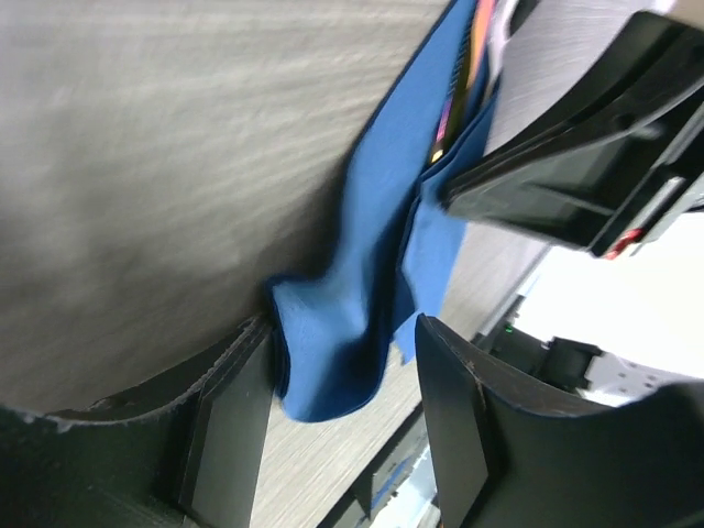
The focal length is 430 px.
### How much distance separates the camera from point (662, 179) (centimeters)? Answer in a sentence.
Point (662, 179) is at a depth of 18.8cm.

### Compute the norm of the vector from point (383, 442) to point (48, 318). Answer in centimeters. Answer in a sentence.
Point (383, 442) and point (48, 318) sit about 32.6cm from each other.

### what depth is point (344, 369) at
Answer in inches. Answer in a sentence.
Point (344, 369) appears at a camera distance of 7.5in.

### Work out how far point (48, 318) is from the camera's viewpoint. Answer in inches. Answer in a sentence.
Point (48, 318) has a depth from the camera of 3.5in.

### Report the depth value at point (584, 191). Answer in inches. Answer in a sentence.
From the viewpoint of this photo, point (584, 191) is 8.1in away.

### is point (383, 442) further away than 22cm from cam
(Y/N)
Y

